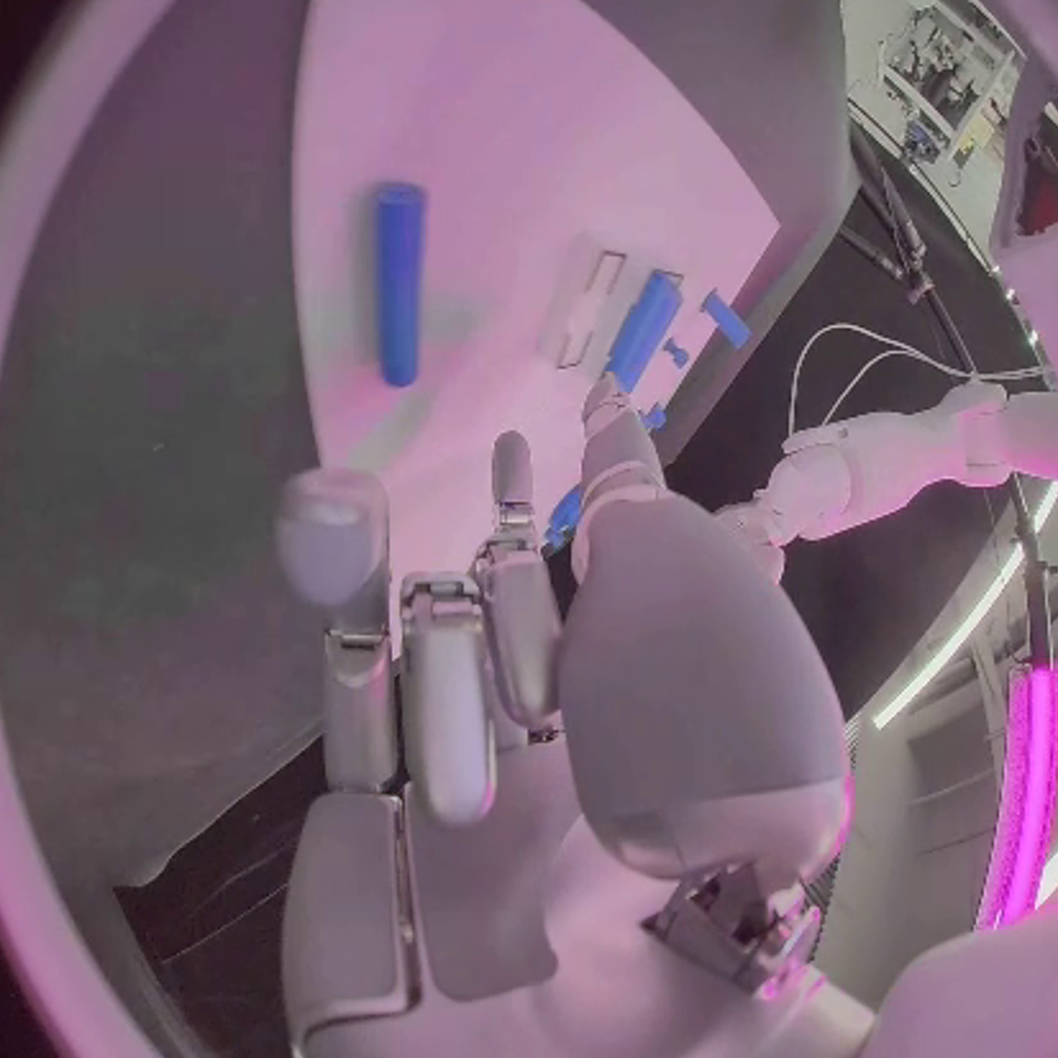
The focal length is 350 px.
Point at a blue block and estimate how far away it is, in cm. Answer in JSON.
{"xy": [641, 326], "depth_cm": 16.8}
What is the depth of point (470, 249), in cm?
9.6
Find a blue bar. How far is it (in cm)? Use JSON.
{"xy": [398, 280], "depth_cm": 7.3}
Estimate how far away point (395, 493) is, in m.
0.15
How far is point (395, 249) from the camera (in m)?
0.07
